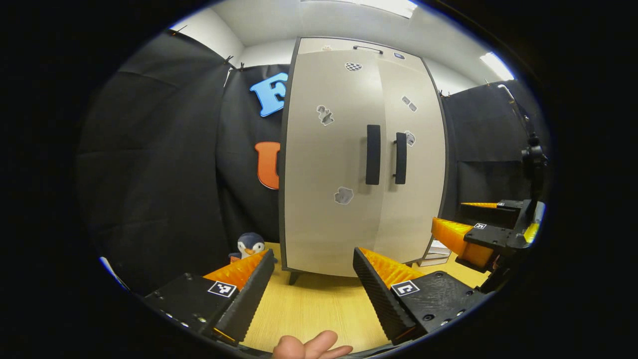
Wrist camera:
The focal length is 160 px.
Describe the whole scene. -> A fisheye view shows a tall beige cabinet with dark handles and several stickers, standing on a light wooden surface. Behind it are black curtains with large blue and orange letters, and a penguin toy sits to the left of the cabinet. Black and orange gripper fingers and part of a hand appear in the foreground.
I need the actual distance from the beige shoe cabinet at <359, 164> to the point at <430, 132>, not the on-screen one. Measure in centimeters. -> 24.3 cm
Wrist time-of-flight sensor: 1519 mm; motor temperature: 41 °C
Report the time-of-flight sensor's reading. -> The time-of-flight sensor reads 1519 mm.
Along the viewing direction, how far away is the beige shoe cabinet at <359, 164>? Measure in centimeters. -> 34.6 cm
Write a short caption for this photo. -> A robot's gripper faces a tall two-door cabinet in a space lined with black curtains.
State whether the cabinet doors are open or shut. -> Shut.
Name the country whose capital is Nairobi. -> Nairobi is the capital of Kenya.
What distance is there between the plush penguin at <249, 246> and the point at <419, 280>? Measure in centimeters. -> 54.9 cm
